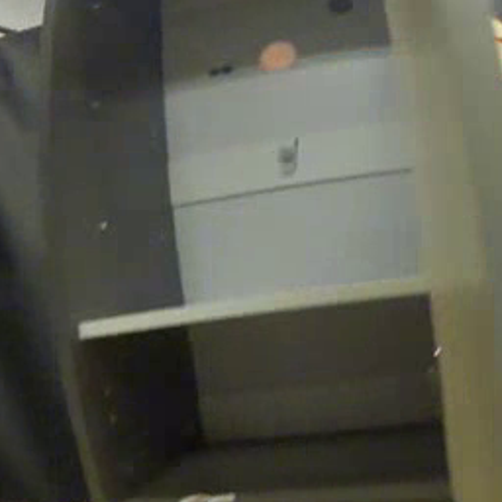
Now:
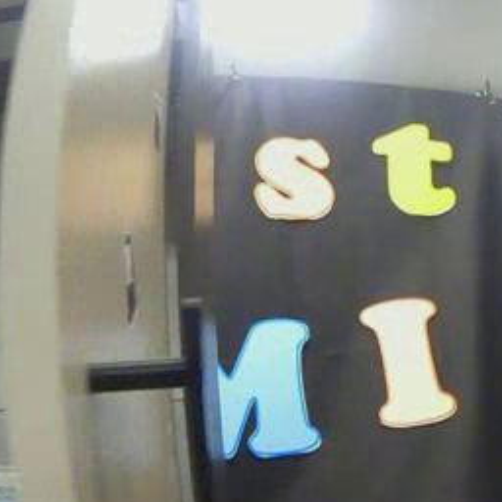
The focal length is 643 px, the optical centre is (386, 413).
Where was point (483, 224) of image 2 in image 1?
out of view
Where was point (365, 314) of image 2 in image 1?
out of view
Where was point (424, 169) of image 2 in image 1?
out of view
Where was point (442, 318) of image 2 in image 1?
out of view
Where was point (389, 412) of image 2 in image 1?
out of view
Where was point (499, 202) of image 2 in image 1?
out of view
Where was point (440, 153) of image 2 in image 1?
out of view
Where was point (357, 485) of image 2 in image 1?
out of view
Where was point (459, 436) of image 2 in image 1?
out of view
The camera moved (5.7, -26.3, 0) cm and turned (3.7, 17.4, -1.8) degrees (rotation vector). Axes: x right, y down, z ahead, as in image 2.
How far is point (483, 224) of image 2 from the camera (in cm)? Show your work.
In image 1: out of view, so can't triangulate
Estimated depth ≈ 124.7 cm
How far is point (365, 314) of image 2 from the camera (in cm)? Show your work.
In image 1: out of view, so can't triangulate
Estimated depth ≈ 119.1 cm
